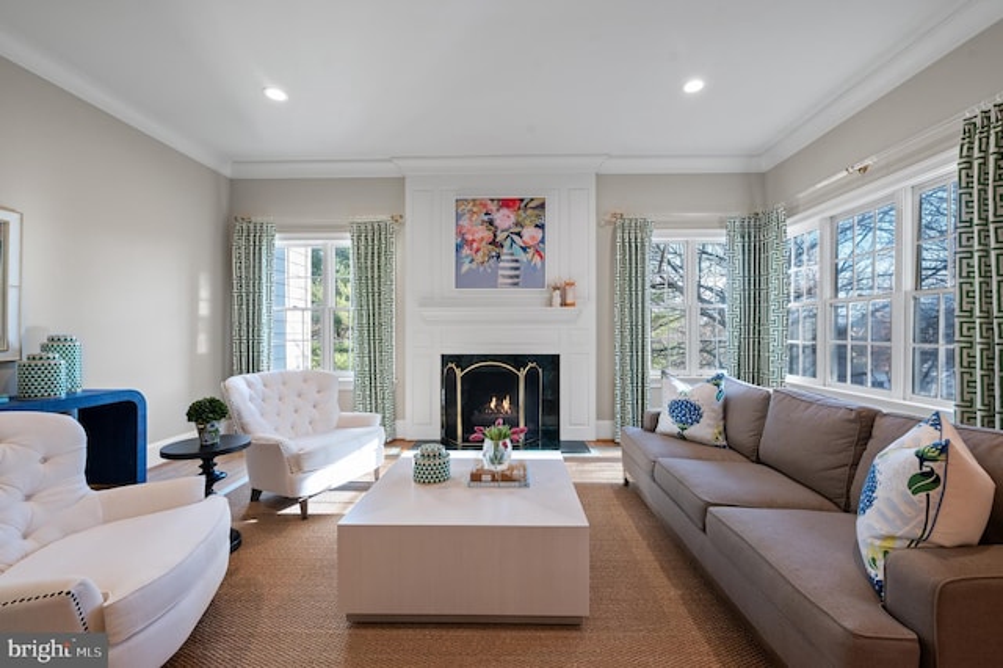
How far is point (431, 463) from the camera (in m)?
2.35
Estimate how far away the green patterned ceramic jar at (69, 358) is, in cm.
288.5
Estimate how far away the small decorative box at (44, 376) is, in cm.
267.6
